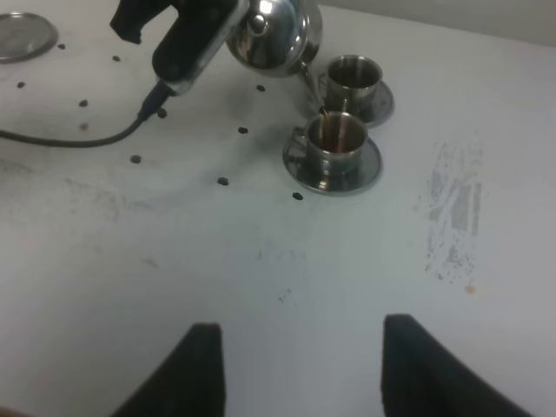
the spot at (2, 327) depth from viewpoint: 16 inches
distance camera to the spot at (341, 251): 18 inches
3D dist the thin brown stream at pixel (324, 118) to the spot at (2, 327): 13 inches
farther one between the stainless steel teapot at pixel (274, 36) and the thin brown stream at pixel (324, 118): the thin brown stream
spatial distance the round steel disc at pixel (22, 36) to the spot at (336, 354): 21 inches
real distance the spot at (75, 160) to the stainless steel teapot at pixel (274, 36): 9 inches
